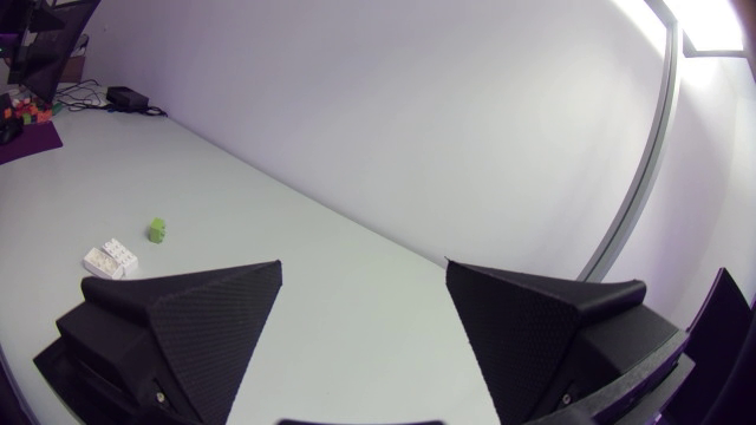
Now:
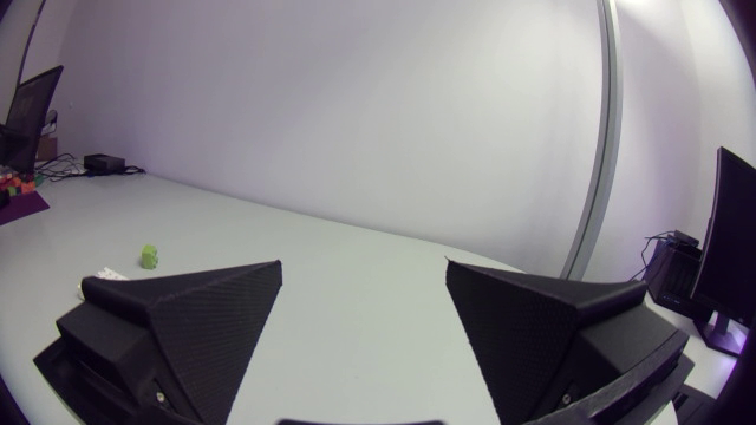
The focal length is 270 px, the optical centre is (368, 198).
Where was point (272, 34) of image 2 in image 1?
[323, 10]
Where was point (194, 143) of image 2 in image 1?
[220, 99]
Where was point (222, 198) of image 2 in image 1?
[237, 163]
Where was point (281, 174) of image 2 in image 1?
[301, 154]
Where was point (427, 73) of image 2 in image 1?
[470, 95]
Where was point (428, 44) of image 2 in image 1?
[480, 65]
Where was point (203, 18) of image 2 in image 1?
out of view
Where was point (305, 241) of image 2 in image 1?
[309, 233]
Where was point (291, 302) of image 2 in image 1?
[284, 303]
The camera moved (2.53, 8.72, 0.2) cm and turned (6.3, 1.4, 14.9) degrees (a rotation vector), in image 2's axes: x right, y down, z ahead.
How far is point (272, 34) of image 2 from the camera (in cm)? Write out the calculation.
Match in image 1: (323, 10)
Lens distortion: too large to triangulate
Estimated depth ≈ 70.1 cm
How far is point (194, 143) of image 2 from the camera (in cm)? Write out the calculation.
Match in image 1: (220, 99)
Lens distortion: too large to triangulate
Estimated depth ≈ 80.3 cm
